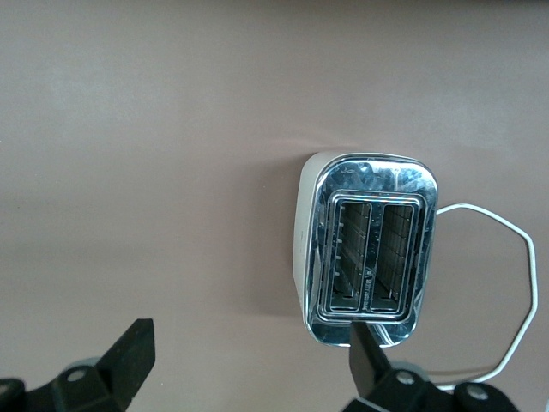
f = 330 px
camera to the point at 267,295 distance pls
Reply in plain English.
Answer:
The camera is separated from the point at 267,295 by 0.604 m.
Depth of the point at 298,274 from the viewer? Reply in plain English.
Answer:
Measured from the camera, the point at 298,274 is 0.498 m away.
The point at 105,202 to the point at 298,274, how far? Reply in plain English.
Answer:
The 3D distance between the point at 105,202 and the point at 298,274 comes to 0.344 m.
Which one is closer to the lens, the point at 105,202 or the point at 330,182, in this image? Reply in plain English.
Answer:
Looking at the point at 105,202 and the point at 330,182, what sits nearer the lens is the point at 330,182.
